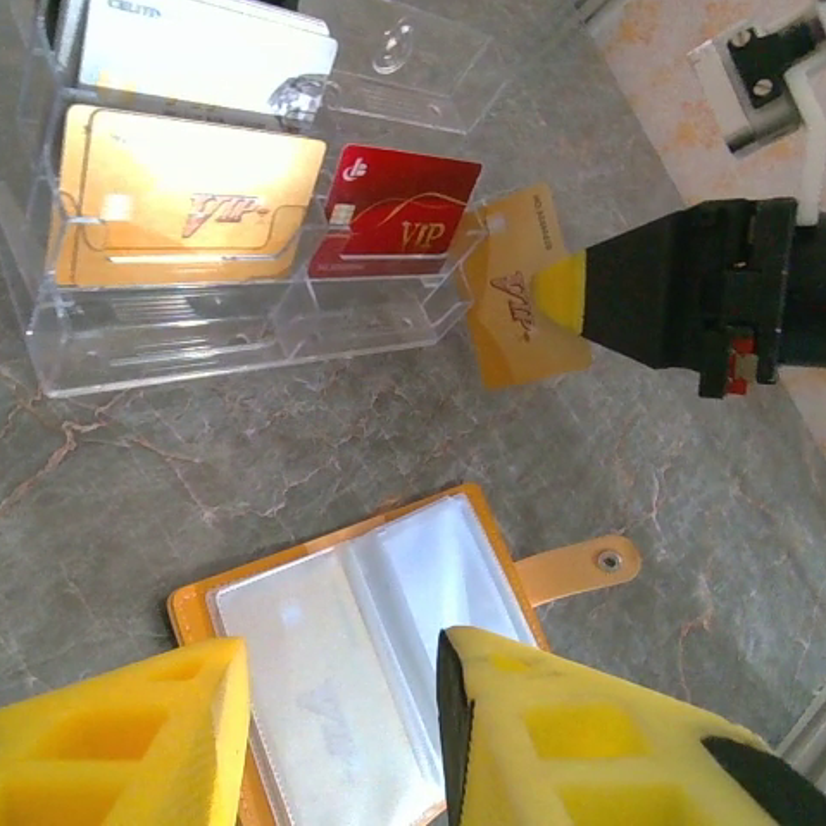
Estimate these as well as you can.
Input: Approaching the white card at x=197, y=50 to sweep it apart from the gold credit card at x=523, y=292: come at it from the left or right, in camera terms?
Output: right
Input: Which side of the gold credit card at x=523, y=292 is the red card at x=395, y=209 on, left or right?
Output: left
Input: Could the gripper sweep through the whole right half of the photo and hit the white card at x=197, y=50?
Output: no
